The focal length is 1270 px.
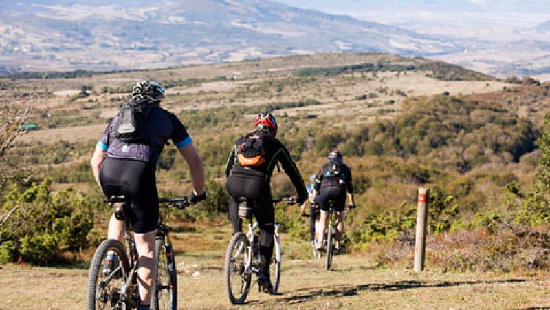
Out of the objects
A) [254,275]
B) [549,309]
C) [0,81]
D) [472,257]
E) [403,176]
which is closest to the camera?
[549,309]

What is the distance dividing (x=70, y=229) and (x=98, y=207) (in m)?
20.7

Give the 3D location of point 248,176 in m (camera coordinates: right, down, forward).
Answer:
(-0.28, 0.23, 13.47)

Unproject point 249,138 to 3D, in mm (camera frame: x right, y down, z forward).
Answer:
(-271, -182, 13750)

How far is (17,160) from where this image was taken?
23109 mm

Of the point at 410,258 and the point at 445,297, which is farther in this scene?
the point at 410,258

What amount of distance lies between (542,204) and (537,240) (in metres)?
6.62

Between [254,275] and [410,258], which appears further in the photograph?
[410,258]

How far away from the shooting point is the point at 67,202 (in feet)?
81.7

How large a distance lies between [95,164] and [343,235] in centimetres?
2150

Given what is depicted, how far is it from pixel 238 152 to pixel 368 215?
25552 mm

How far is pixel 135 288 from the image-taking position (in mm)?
10148

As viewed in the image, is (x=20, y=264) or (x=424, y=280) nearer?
(x=424, y=280)

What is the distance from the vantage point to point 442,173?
77.3 meters

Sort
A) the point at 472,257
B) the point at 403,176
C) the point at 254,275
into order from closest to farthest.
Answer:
the point at 254,275, the point at 472,257, the point at 403,176

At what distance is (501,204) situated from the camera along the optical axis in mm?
36719

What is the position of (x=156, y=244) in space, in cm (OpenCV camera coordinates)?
(-102, 77, 1098)

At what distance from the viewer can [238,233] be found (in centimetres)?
1377

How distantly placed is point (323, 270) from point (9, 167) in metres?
5.43

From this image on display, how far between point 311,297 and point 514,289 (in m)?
2.37

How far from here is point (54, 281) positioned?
18281 millimetres

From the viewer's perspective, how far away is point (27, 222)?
2281 centimetres

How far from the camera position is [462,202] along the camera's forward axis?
53.0m
